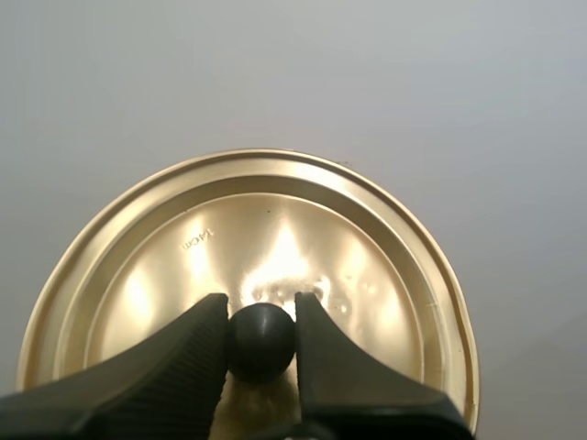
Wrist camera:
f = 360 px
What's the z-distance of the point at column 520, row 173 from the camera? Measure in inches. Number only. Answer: 14.2
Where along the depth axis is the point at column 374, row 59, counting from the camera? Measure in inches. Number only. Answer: 13.3
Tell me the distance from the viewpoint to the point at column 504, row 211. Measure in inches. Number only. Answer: 14.5
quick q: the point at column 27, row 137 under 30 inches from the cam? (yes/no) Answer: Yes
